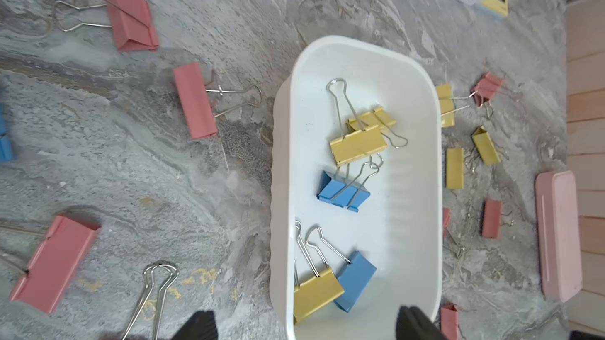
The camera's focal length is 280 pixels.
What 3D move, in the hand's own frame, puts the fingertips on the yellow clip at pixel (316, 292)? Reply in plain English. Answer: Shift 0.9 centimeters right, 12.8 centimeters down and 11.4 centimeters forward.
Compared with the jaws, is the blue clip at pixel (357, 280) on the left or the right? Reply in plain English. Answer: Right, judging by the image.
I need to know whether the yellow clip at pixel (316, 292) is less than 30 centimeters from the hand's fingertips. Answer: yes
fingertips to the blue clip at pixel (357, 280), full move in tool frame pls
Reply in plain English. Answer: The fingertips will meet the blue clip at pixel (357, 280) after a gripper-frame move of 5.1 centimeters right, 13.7 centimeters down and 13.5 centimeters forward.
